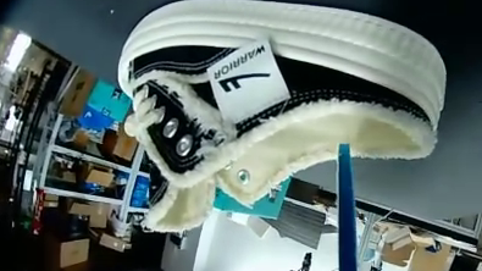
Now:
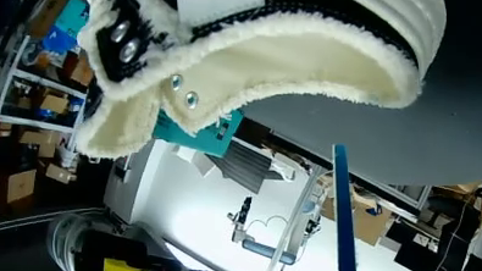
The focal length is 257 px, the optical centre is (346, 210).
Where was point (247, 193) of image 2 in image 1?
[306, 249]
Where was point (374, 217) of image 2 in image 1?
[434, 255]
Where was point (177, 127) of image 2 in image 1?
[233, 200]
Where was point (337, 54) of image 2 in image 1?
[361, 121]
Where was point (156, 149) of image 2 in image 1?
[211, 216]
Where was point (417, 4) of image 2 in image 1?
[414, 65]
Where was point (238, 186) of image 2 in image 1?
[296, 243]
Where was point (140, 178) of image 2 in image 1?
[198, 244]
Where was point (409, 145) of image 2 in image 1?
[449, 181]
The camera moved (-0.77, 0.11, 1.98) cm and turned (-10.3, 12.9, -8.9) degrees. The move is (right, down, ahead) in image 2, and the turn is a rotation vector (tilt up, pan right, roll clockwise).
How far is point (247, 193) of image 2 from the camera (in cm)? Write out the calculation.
Same point in image 1: (306, 249)
Lens distortion: too large to triangulate
Depth ≈ 304.7 cm
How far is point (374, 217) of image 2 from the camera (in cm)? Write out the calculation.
Same point in image 1: (434, 255)
Lens distortion: too large to triangulate
Depth ≈ 185.7 cm
